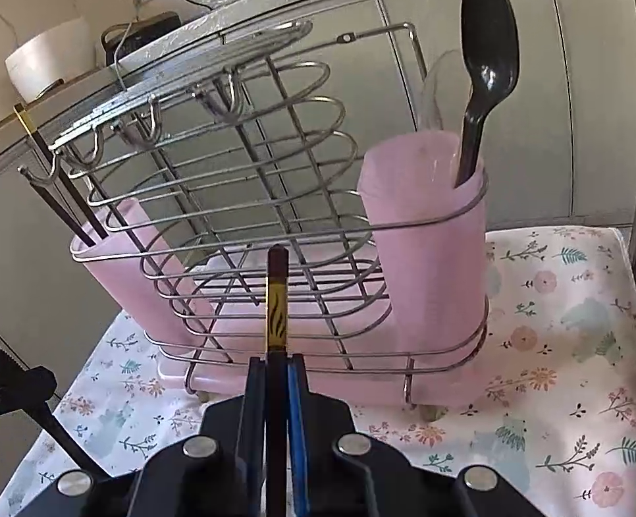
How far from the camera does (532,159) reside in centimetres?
87.8

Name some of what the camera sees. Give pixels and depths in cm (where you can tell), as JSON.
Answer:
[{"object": "floral cloth", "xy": [577, 346], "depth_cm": 23.7}, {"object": "wire rack", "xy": [254, 188]}, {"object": "glossy black spoon", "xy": [488, 63], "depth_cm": 13.1}, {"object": "dark chopstick", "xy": [277, 320], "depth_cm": 11.5}]

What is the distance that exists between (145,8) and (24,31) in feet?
1.727

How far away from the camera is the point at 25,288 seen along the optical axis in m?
0.725

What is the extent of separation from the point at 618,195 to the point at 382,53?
2.335 feet

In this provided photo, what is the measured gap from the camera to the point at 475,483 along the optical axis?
0.067 meters

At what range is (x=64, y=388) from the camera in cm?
78.8

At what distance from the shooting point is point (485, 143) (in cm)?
89.1

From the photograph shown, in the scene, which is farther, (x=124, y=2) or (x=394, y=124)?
(x=124, y=2)

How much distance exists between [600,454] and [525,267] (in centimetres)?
17.0

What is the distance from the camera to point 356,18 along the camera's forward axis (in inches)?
30.73

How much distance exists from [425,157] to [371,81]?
2.571ft

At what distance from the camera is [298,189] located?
3.692 feet

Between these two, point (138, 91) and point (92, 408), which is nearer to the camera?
point (138, 91)

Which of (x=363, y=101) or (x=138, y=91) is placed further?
(x=363, y=101)

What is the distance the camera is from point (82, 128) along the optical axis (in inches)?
6.42

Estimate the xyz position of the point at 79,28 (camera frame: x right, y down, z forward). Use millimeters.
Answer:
(-752, -761, 995)

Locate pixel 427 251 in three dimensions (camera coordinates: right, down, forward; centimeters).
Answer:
(4.8, -0.3, 17.3)
